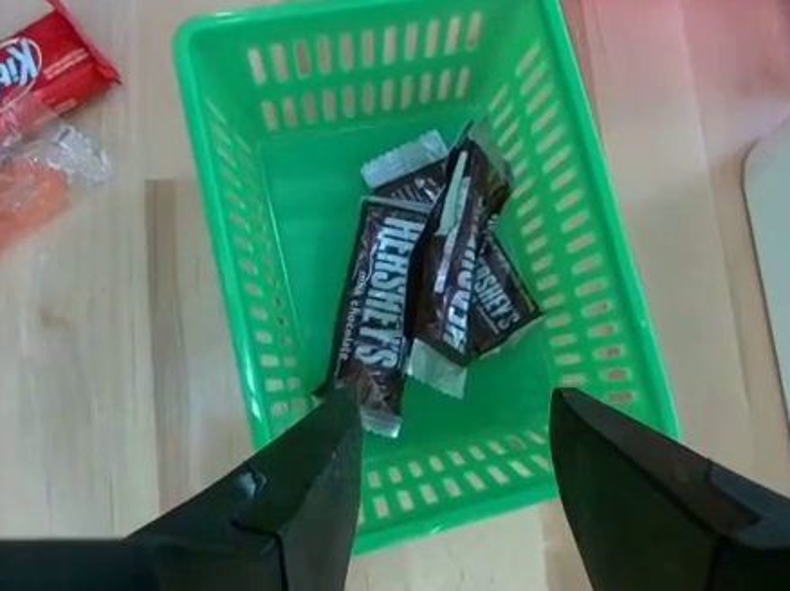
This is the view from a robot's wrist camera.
**Does the direction the gripper faces take it within 3.8 cm of the green bin located at (231, 235)?**
no

**How far ahead of the fingertips is the green bin located at (231, 235), measured along the gripper's pointing direction in cm?**
6.3 cm

